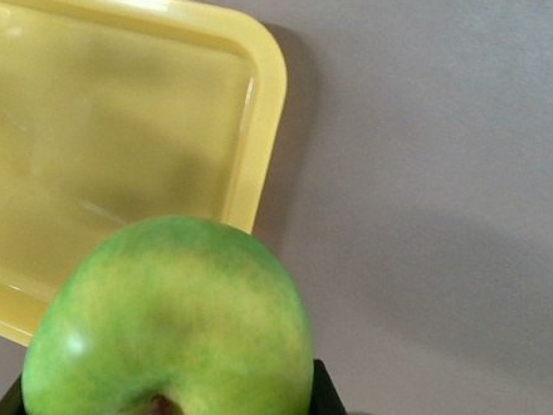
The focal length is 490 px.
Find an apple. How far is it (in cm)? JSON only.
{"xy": [170, 360], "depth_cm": 11.2}
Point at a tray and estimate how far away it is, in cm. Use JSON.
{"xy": [94, 107], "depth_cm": 31.5}
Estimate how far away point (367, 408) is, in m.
0.320
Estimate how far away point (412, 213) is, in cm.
27.3
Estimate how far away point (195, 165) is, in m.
0.302
